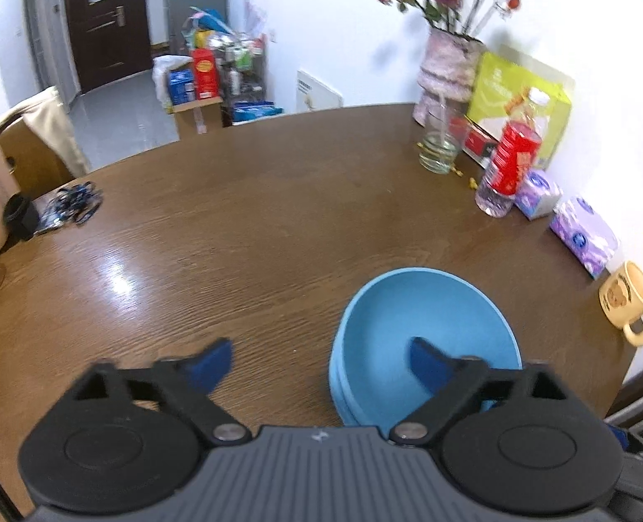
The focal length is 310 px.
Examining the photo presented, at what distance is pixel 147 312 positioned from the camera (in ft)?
0.997

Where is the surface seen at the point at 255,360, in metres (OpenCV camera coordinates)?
(-0.064, 0.096, 0.283)

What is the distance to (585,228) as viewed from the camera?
0.372 meters

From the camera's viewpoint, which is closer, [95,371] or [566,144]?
[95,371]

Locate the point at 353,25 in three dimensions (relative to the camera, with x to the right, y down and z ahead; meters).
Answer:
(0.108, -0.811, 0.839)

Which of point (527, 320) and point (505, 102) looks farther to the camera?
point (505, 102)

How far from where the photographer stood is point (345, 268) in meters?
0.362

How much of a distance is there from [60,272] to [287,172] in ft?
1.258

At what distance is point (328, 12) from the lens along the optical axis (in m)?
0.918

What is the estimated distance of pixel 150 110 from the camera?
2.349m

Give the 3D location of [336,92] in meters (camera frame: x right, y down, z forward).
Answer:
(0.057, -0.660, 1.088)

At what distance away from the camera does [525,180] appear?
0.427m

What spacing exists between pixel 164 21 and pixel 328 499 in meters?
4.774

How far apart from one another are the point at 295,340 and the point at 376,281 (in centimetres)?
12.3

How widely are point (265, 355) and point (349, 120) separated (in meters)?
0.526

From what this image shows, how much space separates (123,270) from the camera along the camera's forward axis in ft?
1.106

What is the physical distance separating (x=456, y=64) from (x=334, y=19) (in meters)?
0.717

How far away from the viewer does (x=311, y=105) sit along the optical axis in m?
1.288

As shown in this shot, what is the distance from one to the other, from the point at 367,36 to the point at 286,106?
0.855 metres

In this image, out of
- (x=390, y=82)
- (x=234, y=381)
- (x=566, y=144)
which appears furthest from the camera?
(x=390, y=82)

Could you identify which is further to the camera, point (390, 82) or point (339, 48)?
point (339, 48)

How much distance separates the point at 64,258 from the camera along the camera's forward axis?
0.339 meters

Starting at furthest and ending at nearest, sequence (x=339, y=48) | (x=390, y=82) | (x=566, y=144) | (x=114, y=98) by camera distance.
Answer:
1. (x=114, y=98)
2. (x=339, y=48)
3. (x=390, y=82)
4. (x=566, y=144)
